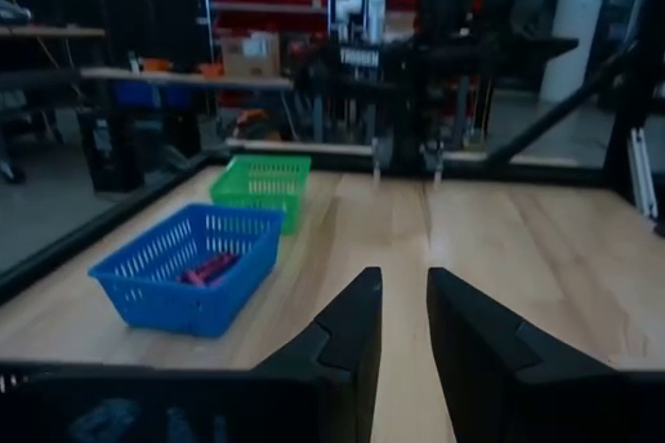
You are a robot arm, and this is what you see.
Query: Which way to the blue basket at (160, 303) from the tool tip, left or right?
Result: Left.
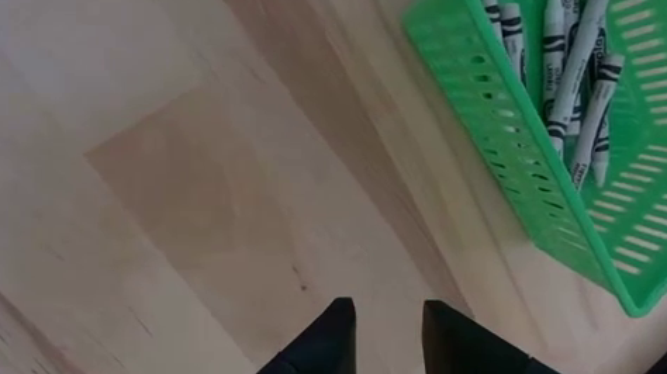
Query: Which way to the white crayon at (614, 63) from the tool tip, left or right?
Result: Right.
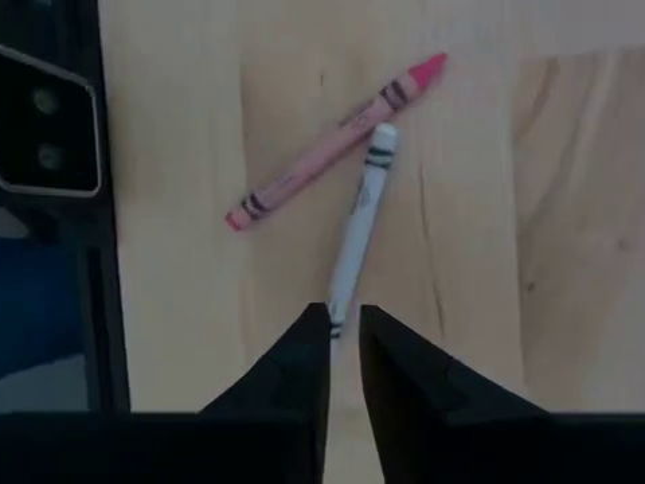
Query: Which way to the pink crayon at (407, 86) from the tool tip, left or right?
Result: Right.
